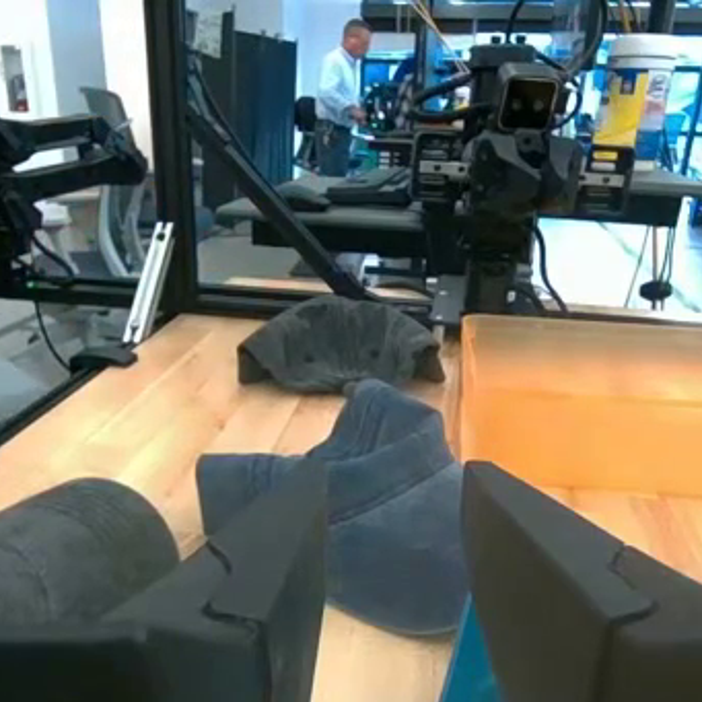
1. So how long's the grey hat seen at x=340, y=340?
175 millimetres
